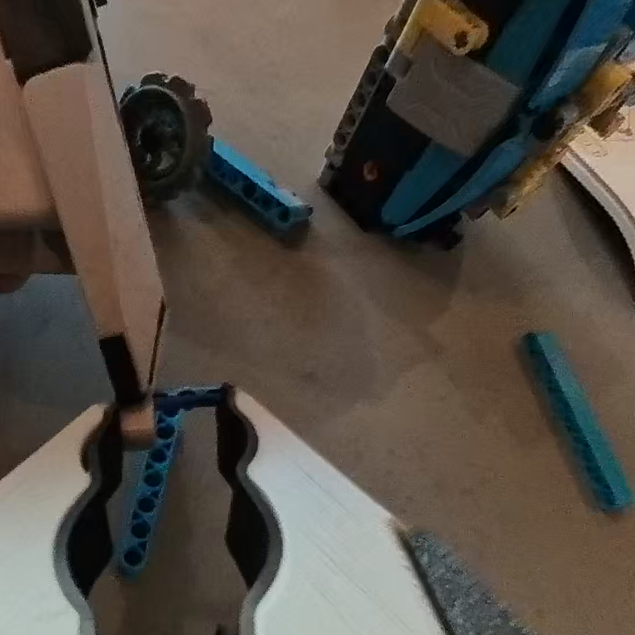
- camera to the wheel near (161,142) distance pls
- ~24.1 cm
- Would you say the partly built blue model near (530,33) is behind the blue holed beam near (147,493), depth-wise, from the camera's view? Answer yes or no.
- yes
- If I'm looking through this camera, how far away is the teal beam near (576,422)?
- ~25.4 cm
